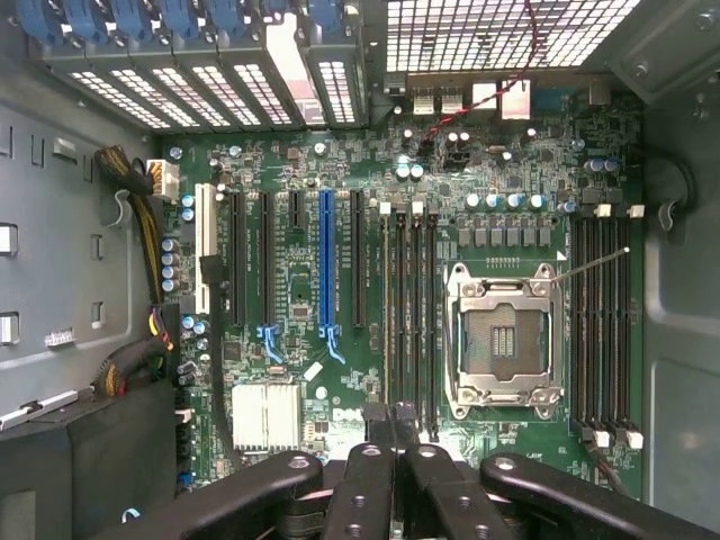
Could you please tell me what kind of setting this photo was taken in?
Inside a desktop computer case
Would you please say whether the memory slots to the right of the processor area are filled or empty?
Empty
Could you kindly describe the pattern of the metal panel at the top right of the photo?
A grid of small openings
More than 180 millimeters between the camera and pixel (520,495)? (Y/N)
N.
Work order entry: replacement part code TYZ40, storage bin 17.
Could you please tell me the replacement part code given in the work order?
TYZ40
